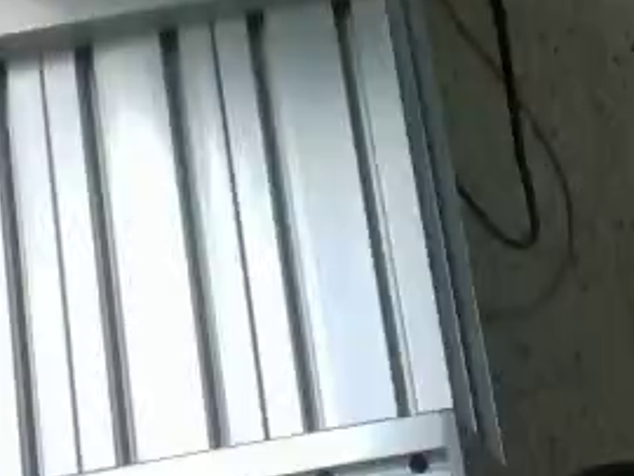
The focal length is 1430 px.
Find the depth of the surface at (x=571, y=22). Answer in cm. 126.5 cm from the camera.
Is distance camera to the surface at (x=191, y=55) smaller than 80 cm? Yes.
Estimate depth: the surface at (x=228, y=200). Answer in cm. Around 47.5 cm.
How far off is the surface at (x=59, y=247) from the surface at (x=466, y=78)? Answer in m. The distance is about 0.833 m.
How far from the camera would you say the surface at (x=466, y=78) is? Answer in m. I'd say 1.271 m.
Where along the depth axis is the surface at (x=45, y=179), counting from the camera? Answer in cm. Roughly 48.4 cm.
